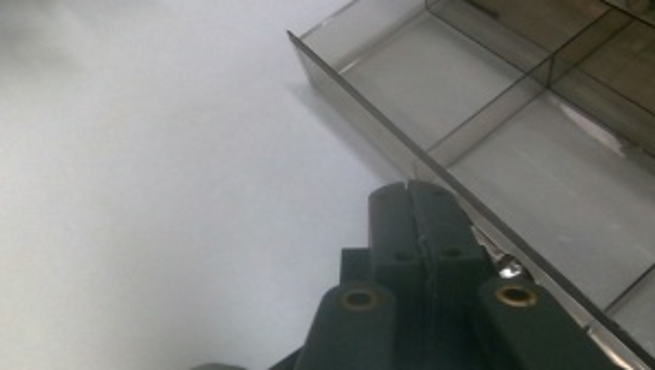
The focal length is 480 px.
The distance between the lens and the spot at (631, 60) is 16.1 cm.
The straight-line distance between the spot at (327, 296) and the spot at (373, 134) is 11.6 cm.
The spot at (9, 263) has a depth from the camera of 20.6 cm.
